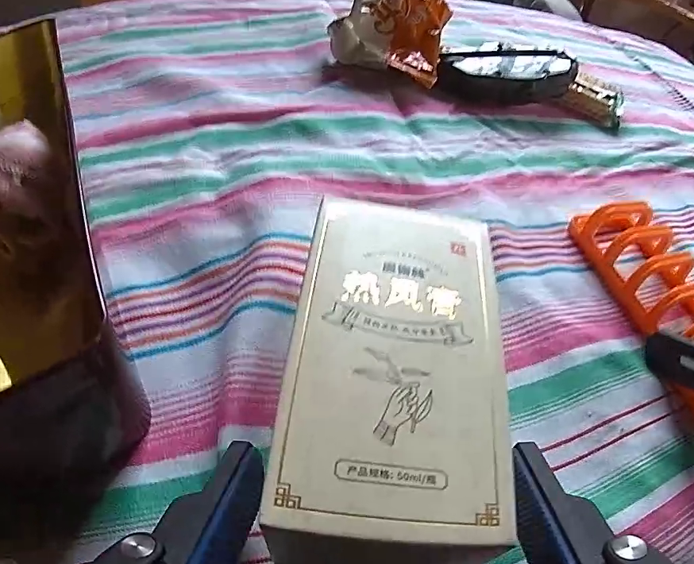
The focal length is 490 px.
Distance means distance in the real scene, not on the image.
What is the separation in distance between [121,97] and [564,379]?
0.951 ft

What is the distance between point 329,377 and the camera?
105 mm

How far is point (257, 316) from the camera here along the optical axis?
0.531ft

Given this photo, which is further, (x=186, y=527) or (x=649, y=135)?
(x=649, y=135)

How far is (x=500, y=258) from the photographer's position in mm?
205

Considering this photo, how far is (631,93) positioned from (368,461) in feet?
1.480

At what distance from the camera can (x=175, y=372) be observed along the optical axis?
156mm

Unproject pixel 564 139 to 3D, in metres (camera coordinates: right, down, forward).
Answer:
(0.144, -0.099, 0.297)

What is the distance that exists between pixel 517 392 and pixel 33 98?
0.327 m

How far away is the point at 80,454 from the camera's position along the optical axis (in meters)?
0.117

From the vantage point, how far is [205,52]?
321mm

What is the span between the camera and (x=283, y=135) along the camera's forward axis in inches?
9.87

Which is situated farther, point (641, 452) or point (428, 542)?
point (641, 452)

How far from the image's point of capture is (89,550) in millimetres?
112

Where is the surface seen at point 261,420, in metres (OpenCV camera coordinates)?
(-0.026, 0.041, 0.142)

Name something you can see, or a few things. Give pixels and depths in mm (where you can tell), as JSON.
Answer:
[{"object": "cream box", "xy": [393, 369], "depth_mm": 107}, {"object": "open storage box", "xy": [71, 210]}]

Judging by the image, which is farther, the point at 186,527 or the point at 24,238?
the point at 24,238

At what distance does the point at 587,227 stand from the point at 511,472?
165 millimetres
